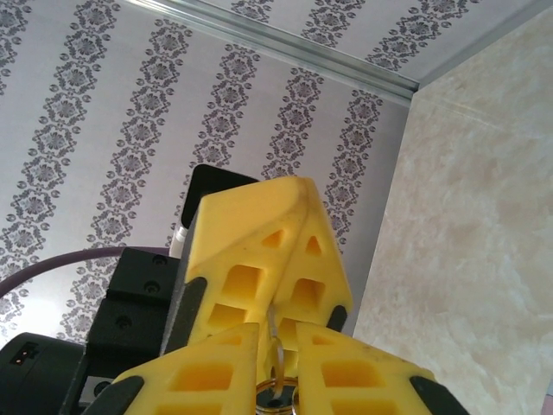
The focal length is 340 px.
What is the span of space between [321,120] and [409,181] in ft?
0.710

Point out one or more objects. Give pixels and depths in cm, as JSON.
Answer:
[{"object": "thin metal key", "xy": [273, 322], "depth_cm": 9.6}]

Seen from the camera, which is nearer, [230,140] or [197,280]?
[197,280]

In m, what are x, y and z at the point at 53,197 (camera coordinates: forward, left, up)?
(0.596, 0.396, 0.024)

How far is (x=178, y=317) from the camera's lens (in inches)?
3.65

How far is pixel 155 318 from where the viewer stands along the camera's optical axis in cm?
13.7

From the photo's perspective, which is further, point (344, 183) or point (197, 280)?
point (344, 183)

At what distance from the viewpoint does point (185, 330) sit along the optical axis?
9.5cm

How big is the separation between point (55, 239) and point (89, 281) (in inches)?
3.74

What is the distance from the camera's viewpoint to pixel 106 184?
611 mm

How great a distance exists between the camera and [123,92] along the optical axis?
0.617 meters

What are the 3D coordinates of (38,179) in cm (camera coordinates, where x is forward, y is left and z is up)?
(59.2, 42.0, 5.6)

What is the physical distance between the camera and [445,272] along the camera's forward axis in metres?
0.424

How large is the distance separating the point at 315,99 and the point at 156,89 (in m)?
0.305

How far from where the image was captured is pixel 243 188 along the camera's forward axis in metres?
0.105

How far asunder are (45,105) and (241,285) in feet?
2.209

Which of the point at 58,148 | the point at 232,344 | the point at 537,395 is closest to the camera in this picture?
the point at 232,344

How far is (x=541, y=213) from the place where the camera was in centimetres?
31.8
